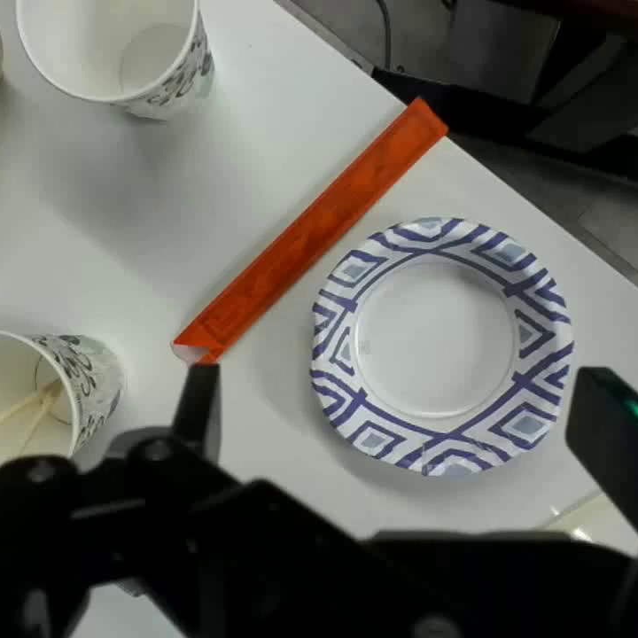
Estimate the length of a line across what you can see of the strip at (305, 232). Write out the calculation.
Physical size ≈ 3.0 cm
Edges: (293, 219), (326, 253)
Size in pixels = √((326 − 293)² + (253 − 219)²) = 47 px
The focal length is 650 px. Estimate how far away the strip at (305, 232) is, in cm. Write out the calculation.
Depth = focal length × physical size ÷ size in pixels = 650 × 3.0 ÷ 47 = 41.5 cm
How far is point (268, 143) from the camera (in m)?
0.41
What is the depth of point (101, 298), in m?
0.44
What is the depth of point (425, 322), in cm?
40.3
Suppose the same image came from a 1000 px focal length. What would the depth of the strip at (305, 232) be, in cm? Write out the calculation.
Depth = focal length × physical size ÷ size in pixels = 1000 × 3.0 ÷ 47 = 63.8 cm
